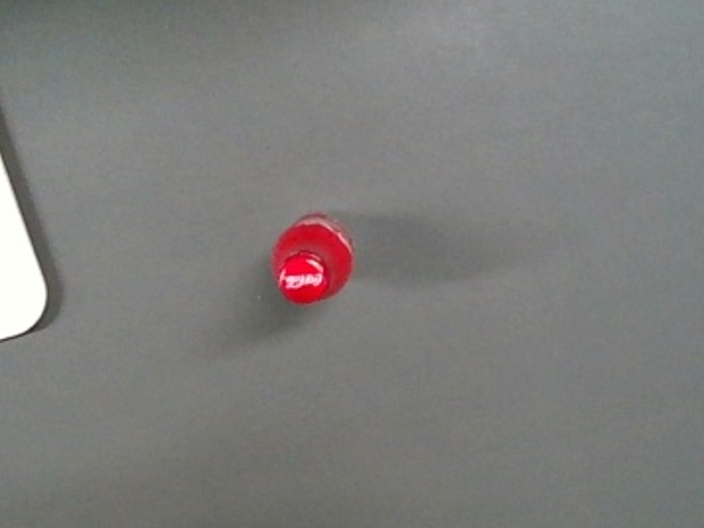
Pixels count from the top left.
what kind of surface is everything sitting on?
It's a plain, smooth grey surface.
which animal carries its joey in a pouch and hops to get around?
A kangaroo does.
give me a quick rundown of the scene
A red Coca-Cola bottle stands upright, seen from above, with its cap facing the camera and soft shadows around it. A white object with a rounded corner is partly in view at the left edge. The rest is empty grey surface.
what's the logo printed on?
the red bottle cap
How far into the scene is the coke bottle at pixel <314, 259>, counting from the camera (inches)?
17.4 inches.
